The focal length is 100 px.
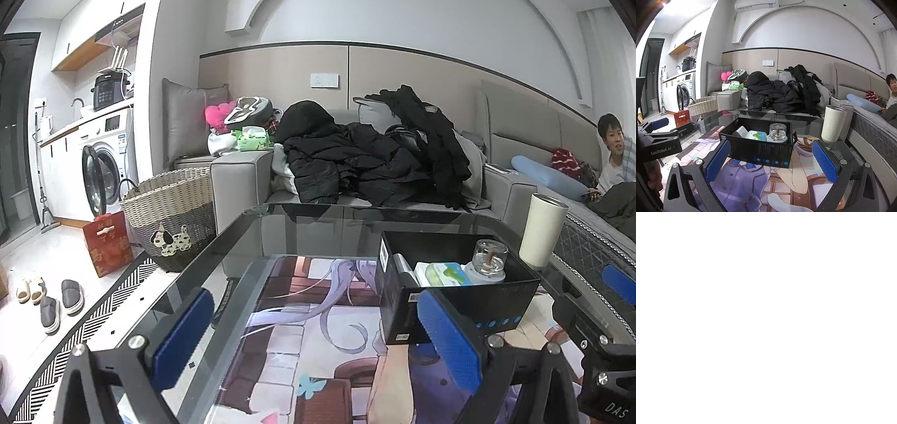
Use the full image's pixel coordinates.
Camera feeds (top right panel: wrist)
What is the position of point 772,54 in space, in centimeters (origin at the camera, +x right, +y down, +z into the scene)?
(2.0, -91.6, 137.9)

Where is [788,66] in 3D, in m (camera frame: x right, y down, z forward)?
(0.255, -0.703, 1.394)

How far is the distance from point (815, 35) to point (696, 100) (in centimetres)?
211.2

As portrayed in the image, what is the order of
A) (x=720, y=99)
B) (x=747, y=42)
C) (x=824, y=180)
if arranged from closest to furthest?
(x=824, y=180) < (x=720, y=99) < (x=747, y=42)

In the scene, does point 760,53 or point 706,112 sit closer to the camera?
point 706,112

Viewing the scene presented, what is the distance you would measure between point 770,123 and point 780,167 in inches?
5.47

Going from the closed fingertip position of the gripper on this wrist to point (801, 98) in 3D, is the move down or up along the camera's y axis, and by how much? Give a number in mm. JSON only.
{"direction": "up", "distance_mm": 181}

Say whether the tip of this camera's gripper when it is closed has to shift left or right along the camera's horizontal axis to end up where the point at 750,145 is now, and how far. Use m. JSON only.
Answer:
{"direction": "left", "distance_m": 0.046}

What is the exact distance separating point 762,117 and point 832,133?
39.1 centimetres

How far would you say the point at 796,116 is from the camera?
60.6cm

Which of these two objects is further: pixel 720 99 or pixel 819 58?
pixel 819 58

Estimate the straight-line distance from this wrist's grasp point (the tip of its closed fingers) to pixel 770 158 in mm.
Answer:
104

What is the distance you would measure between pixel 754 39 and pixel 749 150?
1.781 m

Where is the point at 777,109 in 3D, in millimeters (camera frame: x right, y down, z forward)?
(57, -36, 931)

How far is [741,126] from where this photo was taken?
12.00 inches

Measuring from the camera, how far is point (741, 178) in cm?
17.5

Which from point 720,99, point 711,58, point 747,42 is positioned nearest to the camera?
point 720,99

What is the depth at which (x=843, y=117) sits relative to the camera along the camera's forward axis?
0.882 ft

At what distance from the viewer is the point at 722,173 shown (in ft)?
0.579

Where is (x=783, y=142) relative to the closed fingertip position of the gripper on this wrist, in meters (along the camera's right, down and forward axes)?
(0.029, 0.037, 0.114)

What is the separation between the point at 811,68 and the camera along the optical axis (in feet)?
4.394

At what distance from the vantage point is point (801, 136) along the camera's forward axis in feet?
1.201

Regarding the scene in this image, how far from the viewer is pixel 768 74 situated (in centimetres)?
145.4

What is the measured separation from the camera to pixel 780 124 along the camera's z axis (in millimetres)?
272

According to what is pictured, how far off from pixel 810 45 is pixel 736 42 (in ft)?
4.071

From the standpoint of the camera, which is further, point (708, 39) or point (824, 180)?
point (708, 39)

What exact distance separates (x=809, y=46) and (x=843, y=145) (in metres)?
1.564
